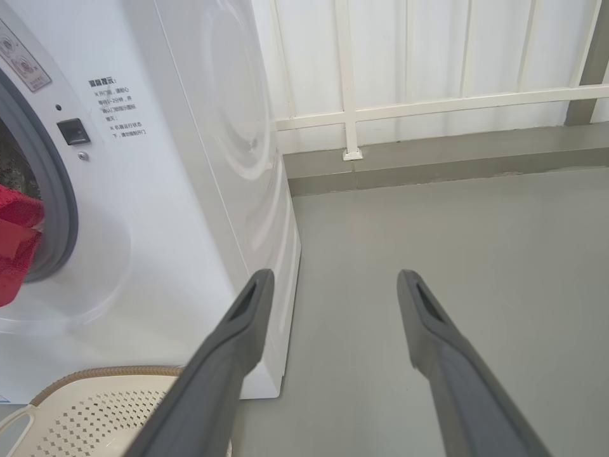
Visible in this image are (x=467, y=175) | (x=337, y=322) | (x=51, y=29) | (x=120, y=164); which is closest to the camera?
(x=51, y=29)

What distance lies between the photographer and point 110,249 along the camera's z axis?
0.371 m

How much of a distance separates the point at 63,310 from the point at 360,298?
0.536m

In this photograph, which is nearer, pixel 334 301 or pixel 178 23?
pixel 178 23

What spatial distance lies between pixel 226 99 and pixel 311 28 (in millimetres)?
909

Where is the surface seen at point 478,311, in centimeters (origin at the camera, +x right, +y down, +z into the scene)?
(36.1, 17.3, 61.3)

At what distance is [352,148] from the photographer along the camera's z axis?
4.013 ft

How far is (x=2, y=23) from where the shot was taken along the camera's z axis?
25.6cm

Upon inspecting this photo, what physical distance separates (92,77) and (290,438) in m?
0.522

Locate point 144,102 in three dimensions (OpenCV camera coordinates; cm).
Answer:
(-12.9, -10.0, 26.4)

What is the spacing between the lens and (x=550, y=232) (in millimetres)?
780

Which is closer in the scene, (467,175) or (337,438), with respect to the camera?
(337,438)

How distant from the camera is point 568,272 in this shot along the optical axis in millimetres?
653

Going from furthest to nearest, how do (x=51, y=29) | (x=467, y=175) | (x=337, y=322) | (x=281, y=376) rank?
(x=467, y=175) → (x=337, y=322) → (x=281, y=376) → (x=51, y=29)

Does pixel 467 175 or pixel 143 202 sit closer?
pixel 143 202

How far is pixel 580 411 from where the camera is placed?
0.419 m

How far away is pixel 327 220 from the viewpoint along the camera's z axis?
102.2 centimetres

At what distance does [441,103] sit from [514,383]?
0.997 metres

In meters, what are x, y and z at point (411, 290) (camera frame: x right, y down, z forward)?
(0.033, 0.019, 0.093)

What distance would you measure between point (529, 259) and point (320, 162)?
798 mm

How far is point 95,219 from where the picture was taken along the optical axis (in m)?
0.352

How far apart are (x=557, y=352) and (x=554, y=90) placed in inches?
40.57

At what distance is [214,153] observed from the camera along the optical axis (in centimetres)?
35.4
